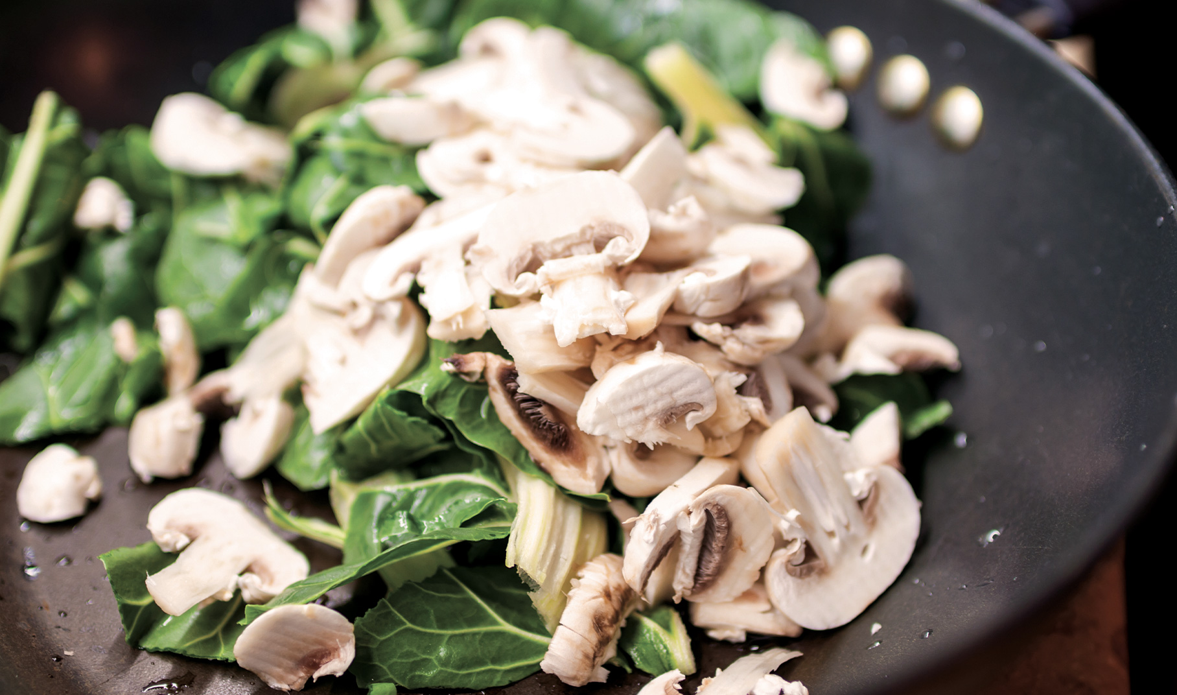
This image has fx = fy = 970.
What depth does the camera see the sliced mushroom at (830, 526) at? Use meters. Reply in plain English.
About 0.208 m from the camera.
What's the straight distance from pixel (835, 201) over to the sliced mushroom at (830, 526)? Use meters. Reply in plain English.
About 0.125 m, straight-line.
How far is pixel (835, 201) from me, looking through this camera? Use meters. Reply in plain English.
The camera is 0.298 m from pixel (835, 201).
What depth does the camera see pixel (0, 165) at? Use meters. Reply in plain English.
That's 0.297 m.
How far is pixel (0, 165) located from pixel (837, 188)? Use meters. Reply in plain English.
Around 0.258 m, point to point.
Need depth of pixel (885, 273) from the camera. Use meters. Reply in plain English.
I'd estimate 0.272 m.
